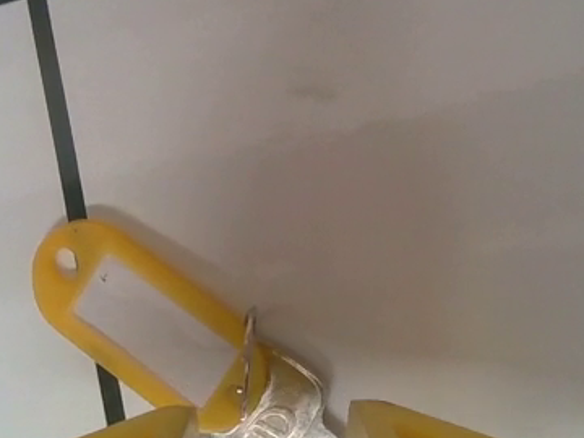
Input: Say the yellow tag at pixel 133,317 is blown leftward. Does it drift toward the middle or the edge of the image?
Output: the edge
Input: Suppose a toy car drives from the yellow tag at pixel 133,317 straight to the photo's right side. Does it have to cross the middle of the photo?
Output: yes
